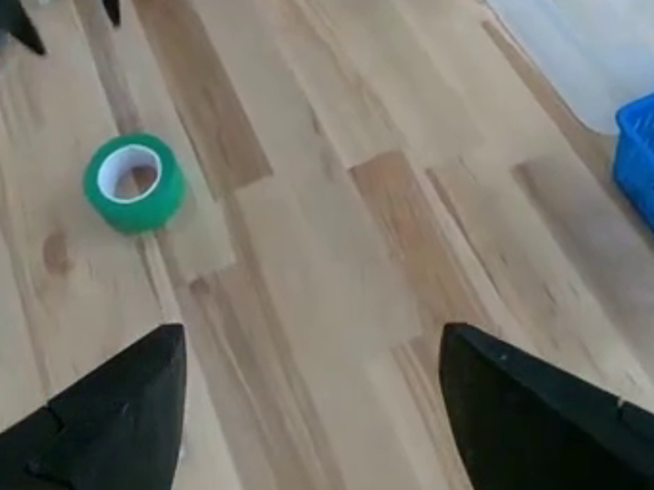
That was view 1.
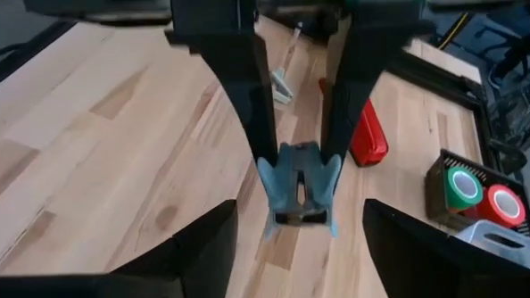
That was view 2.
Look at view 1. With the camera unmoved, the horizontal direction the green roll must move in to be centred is right.
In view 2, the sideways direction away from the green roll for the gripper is left.
